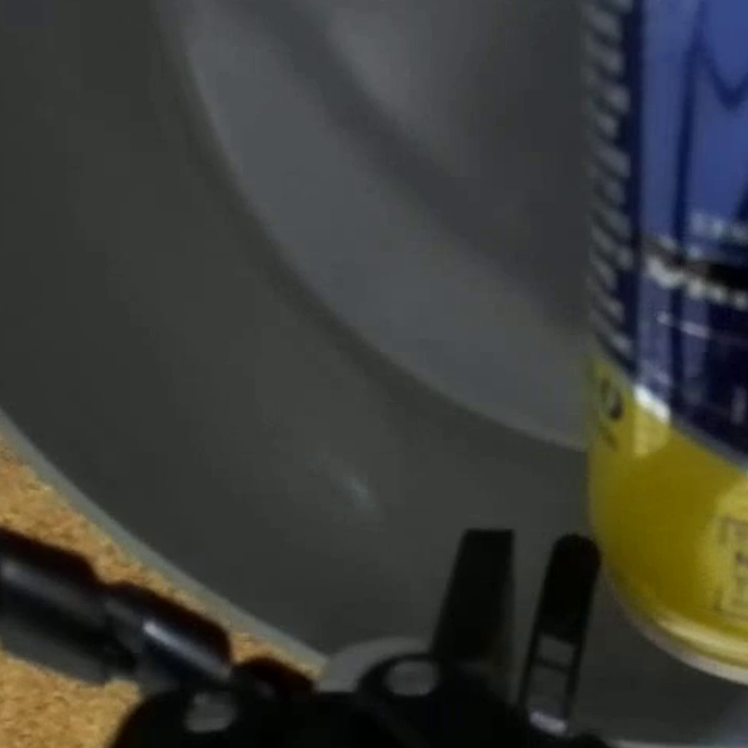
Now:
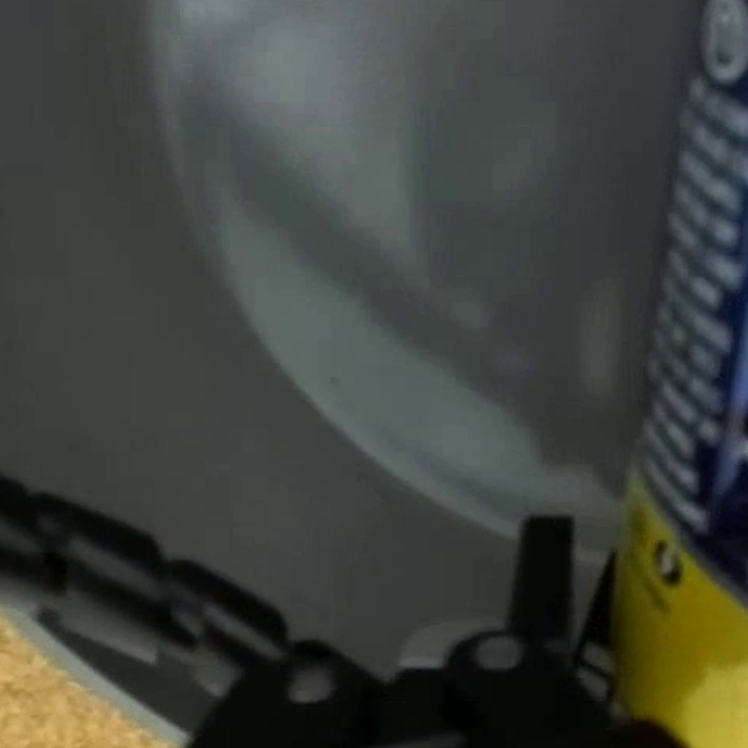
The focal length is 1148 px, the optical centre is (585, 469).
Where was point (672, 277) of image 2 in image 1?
[584, 118]
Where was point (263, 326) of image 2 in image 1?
[273, 227]
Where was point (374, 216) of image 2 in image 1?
[364, 117]
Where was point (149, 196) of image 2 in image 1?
[161, 105]
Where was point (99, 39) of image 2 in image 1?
out of view
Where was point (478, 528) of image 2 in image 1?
[484, 418]
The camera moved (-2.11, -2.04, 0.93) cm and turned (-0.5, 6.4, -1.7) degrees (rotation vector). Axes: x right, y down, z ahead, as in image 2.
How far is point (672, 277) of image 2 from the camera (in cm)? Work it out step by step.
Same point in image 1: (584, 118)
Lens distortion: small
Corrected for the turn = (584, 118) rotated by (0.5, -6.4, 1.7) degrees = (466, 103)
Disparity in x = 466 − 672 = -206 px
Pixels from centre = 466 − 585 = -119 px
Depth = (focal length × move right − pixels from centre × move ahead) / disparity = (1148 × (-2.11) − (-119) × 0.93) / (-206) = (-2422.28 − (-110.67)) / (-206) = -2311.61 / (-206) = 11.2 cm
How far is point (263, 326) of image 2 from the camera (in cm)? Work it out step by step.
Same point in image 1: (273, 227)
Lens distortion: small
Corrected for the turn = (273, 227) rotated by (0.5, -6.4, 1.7) degrees = (138, 196)
Disparity in y = 196 − 326 = -130 px
Pixels from centre = 196 − 469 = -273 px
Depth = (focal length × move down − pixels from centre × move ahead) / disparity = (1148 × (-2.04) − (-273) × 0.93) / (-130) = (-2341.92 − (-253.89)) / (-130) = -2088.03 / (-130) = 16.1 cm
